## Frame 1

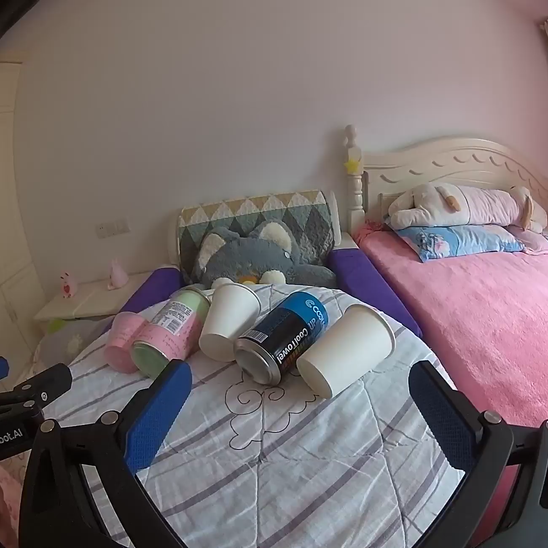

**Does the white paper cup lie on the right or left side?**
Right.

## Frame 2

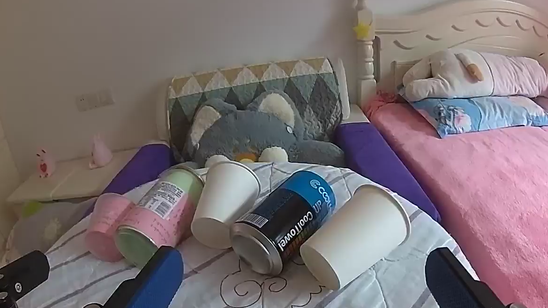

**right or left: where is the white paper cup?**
Right.

